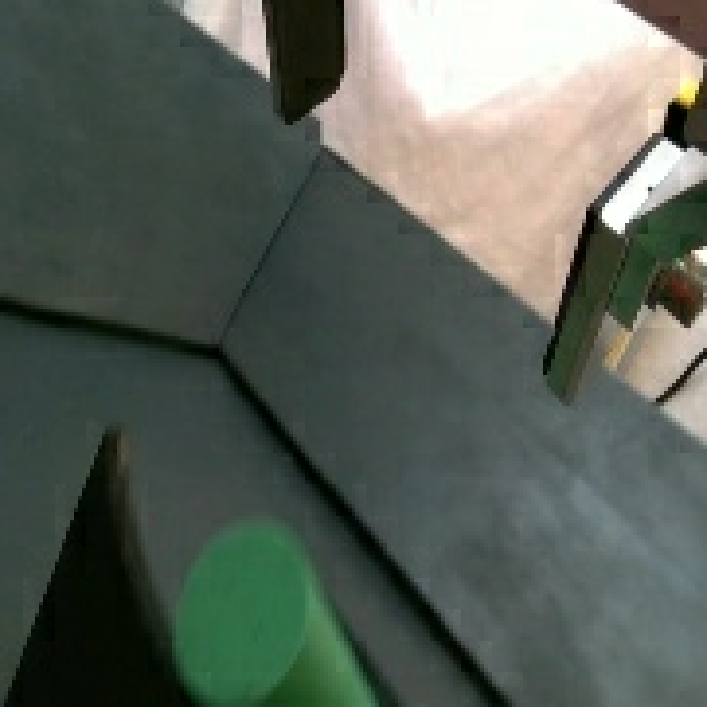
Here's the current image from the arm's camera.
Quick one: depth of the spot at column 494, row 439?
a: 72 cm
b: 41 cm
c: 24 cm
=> b
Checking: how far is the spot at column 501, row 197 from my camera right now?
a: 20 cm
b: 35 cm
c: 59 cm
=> c
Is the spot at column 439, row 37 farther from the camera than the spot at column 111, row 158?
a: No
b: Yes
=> b
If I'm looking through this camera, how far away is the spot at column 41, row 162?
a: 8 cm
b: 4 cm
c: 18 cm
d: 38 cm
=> d
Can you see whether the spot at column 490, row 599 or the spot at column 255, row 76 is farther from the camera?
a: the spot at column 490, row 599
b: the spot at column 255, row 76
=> b
